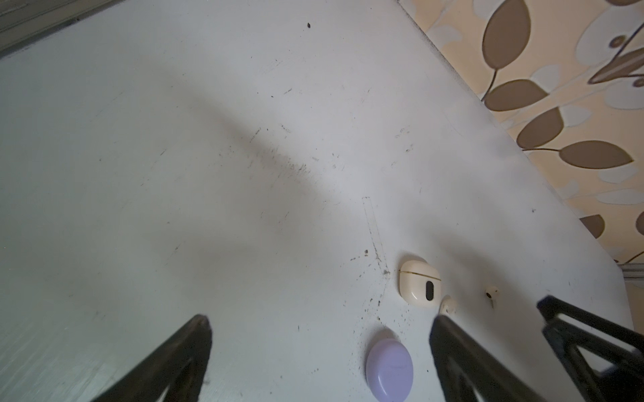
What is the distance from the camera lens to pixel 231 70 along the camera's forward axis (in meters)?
0.226

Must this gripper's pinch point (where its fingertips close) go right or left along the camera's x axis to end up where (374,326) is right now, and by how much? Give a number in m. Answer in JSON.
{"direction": "right", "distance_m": 0.054}

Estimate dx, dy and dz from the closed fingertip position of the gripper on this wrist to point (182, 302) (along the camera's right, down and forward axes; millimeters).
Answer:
(-100, 18, 67)

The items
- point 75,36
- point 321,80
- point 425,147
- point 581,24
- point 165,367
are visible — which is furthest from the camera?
point 581,24

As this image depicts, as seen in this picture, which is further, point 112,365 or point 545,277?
point 545,277

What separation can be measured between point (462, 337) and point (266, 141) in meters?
0.206

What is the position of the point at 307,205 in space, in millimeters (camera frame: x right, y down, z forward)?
(-15, 5, 228)

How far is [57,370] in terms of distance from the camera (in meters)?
0.128

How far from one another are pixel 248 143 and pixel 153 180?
81mm

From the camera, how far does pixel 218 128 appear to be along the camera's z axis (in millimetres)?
206

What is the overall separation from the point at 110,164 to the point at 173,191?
0.043 metres

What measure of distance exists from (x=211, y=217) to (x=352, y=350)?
0.557 ft

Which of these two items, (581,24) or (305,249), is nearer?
(305,249)

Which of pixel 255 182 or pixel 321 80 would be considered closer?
pixel 255 182

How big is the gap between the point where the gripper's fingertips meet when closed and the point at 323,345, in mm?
127

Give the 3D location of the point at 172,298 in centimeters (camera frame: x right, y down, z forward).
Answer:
(-10.6, 6.6, 16.0)

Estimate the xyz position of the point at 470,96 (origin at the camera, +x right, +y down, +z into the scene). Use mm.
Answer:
(311, -205, 471)

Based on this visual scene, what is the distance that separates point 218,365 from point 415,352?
20.0cm

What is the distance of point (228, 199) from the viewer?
0.637ft

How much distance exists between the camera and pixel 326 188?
24.4 centimetres

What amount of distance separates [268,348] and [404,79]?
0.395 m

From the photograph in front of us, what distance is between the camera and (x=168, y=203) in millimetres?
173

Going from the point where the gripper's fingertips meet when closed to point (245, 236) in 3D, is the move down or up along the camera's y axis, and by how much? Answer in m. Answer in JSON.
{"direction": "up", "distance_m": 0.022}

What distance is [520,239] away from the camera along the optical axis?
0.415 meters

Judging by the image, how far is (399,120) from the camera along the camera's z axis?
0.336 metres

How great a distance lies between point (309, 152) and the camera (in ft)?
0.803

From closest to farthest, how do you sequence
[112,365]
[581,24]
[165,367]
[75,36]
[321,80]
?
1. [165,367]
2. [112,365]
3. [75,36]
4. [321,80]
5. [581,24]
